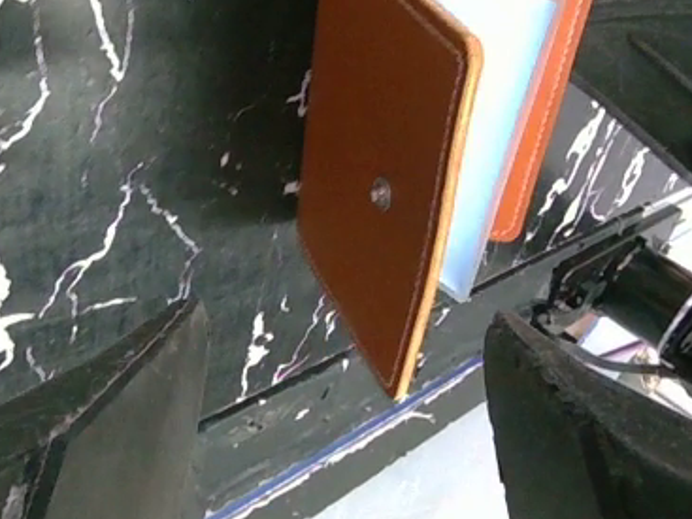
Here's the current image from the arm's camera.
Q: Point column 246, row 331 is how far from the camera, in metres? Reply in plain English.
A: Seen from the camera, point column 246, row 331 lies at a depth of 0.270 metres.
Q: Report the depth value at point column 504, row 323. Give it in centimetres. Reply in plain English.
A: Point column 504, row 323 appears at a camera distance of 13.2 centimetres.
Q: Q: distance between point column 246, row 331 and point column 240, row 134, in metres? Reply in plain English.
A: Measured point to point, point column 246, row 331 and point column 240, row 134 are 0.085 metres apart.
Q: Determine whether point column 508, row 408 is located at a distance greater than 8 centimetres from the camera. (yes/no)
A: Yes
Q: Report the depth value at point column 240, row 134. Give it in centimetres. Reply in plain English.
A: Point column 240, row 134 is at a depth of 21.1 centimetres.
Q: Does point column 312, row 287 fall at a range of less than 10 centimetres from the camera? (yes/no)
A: No
